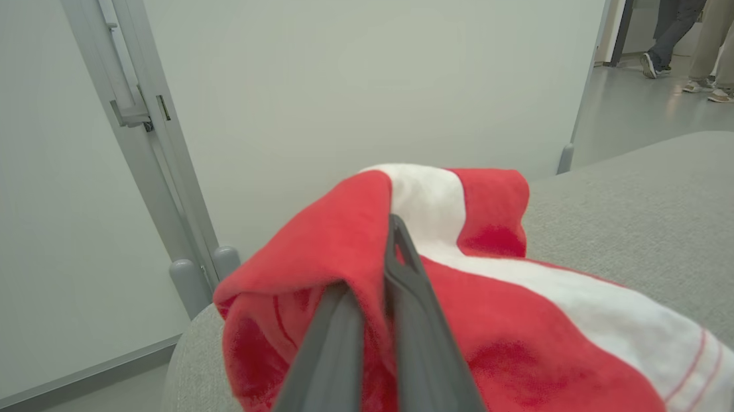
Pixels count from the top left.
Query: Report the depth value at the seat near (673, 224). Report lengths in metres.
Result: Approximately 0.344 metres.
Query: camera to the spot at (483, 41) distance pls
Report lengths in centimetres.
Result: Approximately 66.0 centimetres.
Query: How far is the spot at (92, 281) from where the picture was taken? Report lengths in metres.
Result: Approximately 0.505 metres.
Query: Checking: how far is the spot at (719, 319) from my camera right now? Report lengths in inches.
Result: Approximately 9.4 inches.
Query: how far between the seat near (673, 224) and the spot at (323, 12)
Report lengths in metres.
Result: Approximately 0.535 metres.
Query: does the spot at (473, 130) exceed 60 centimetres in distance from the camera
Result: Yes.
